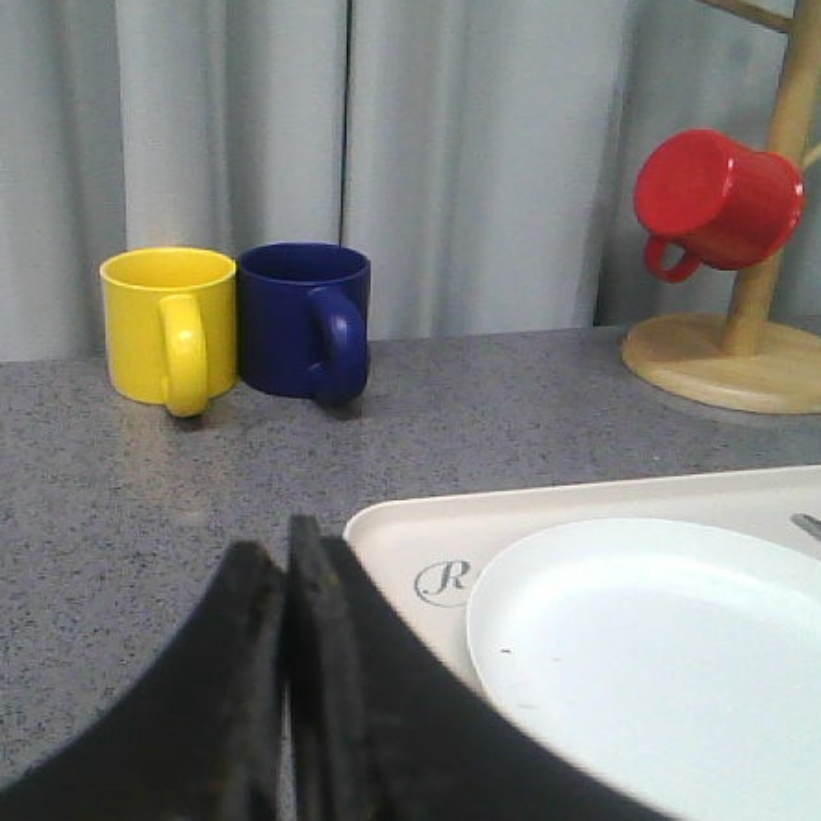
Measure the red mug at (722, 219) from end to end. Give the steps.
Real span ≈ 8.7 cm
Edges: (706, 130), (732, 269)
Apparent span = √((732 - 706)² + (269 - 130)²) = 141 px
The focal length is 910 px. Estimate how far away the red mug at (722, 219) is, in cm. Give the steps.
Depth = focal length × real span / apparent span = 910 × 8.7 / 141 = 56.1 cm
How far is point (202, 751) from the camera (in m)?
0.070
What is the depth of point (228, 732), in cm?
7.3
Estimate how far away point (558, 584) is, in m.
0.412
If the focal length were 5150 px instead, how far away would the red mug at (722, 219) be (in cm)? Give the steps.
Depth = focal length × real span / apparent span = 5150 × 8.7 / 141 = 317.8 cm
